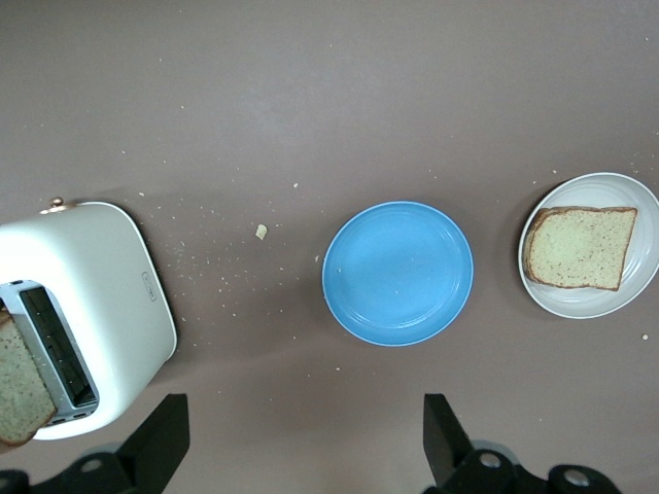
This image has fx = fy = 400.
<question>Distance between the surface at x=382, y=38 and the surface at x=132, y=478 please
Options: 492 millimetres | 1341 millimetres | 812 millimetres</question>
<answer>492 millimetres</answer>
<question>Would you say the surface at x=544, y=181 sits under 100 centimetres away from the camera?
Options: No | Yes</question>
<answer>Yes</answer>
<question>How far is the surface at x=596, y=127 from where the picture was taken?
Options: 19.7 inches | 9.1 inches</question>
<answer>19.7 inches</answer>
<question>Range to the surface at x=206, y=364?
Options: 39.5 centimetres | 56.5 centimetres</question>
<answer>56.5 centimetres</answer>
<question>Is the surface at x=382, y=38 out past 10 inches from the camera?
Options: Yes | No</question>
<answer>Yes</answer>
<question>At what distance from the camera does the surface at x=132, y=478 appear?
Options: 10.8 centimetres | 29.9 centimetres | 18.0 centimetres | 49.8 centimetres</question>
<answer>10.8 centimetres</answer>
